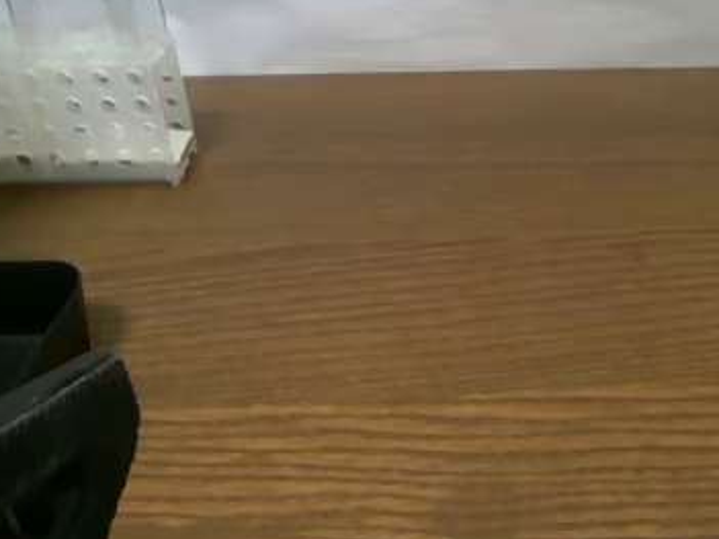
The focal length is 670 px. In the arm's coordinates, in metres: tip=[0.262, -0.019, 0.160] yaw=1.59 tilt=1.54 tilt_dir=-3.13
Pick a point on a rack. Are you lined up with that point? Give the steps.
Rack: at (37, 117)
Going straight down, the gripper lands: below the image
Error right in the image ≈ -0.278 m
Error up in the image ≈ 0.325 m
Image right, in the arm's axes = (cos(yaw), sin(yaw)) = (cos(1.59), sin(1.59)) = (-0.019, 1.000)
Image up, in the arm's axes = (-sin(yaw), cos(yaw)) = (-1.000, -0.019)
Move = error right × image right + error up × image up = -0.278 × (-0.019, 1.000) + 0.325 × (-1.000, -0.019) = (-0.320, -0.284) m
Target = tip + move = (0.262, -0.019) + (-0.320, -0.284) = (-0.058, -0.303) m
Length of the move = √((-0.320)² + (-0.284)²) = 0.428 m
Lined up (within 0.02 m)? 0.428 ≥ 0.02, so no
